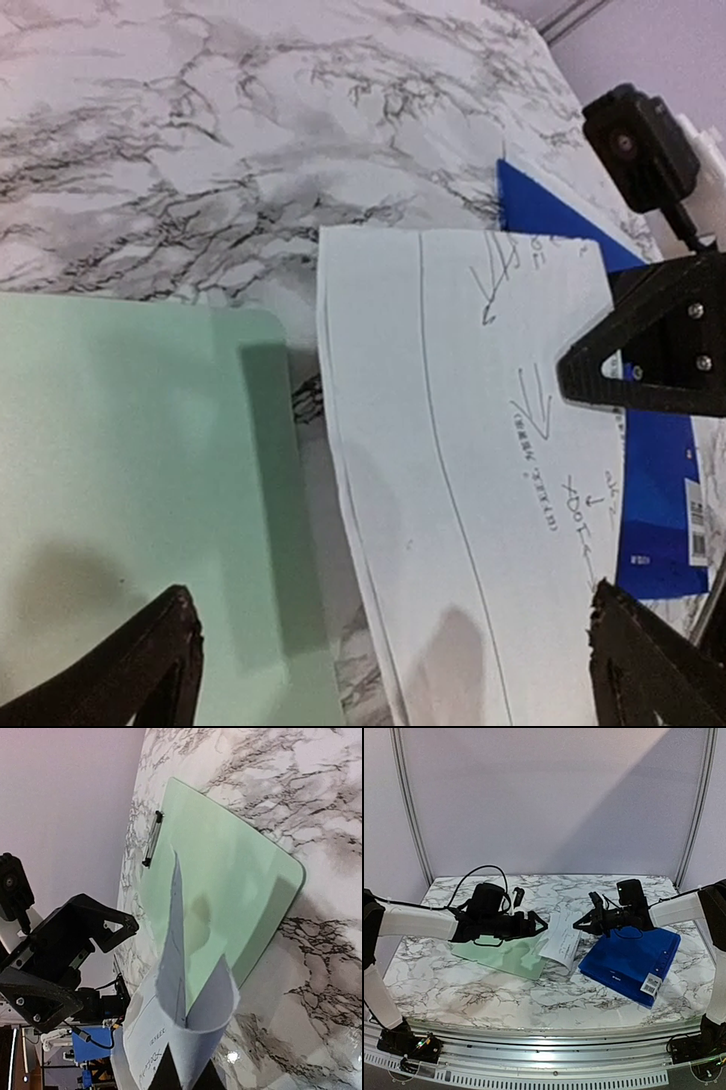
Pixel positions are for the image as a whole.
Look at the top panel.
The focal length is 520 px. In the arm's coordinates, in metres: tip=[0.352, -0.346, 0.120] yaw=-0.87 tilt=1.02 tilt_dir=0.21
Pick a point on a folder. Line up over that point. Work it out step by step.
Folder: pixel (658, 498)
Going straight down, the gripper lands at: (225, 592)
Gap right in the image ≈ 0.291 m
Gap up in the image ≈ 0.050 m
Image right, in the arm's axes = (cos(yaw), sin(yaw)) = (cos(-0.87), sin(-0.87)) = (0.645, -0.764)
Image up, in the arm's axes = (-sin(yaw), cos(yaw)) = (0.764, 0.645)
Move = gap right × image right + gap up × image up = 0.291 × (0.645, -0.764) + 0.050 × (0.764, 0.645) = (0.226, -0.190) m
Goal = tip + move = (0.352, -0.346) + (0.226, -0.190) = (0.578, -0.536) m
Length of the move = √(0.226² + (-0.190)²) = 0.295 m
Lined up already (within 0.02 m)? 0.295 ≥ 0.02, so no
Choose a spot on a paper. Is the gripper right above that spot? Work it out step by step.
Paper: pixel (475, 455)
Going straight down, the gripper lands at: (225, 592)
Gap right in the image ≈ 0.043 m
Gap up in the image ≈ 0.043 m
Image right, in the arm's axes = (cos(yaw), sin(yaw)) = (cos(-0.87), sin(-0.87)) = (0.645, -0.764)
Image up, in the arm's axes = (-sin(yaw), cos(yaw)) = (0.764, 0.645)
Move = gap right × image right + gap up × image up = 0.043 × (0.645, -0.764) + 0.043 × (0.764, 0.645) = (0.061, -0.005) m
Goal = tip + move = (0.352, -0.346) + (0.061, -0.005) = (0.413, -0.351) m
Length of the move = √(0.061² + (-0.005)²) = 0.061 m
Lined up (within 0.02 m)? 0.061 ≥ 0.02, so no
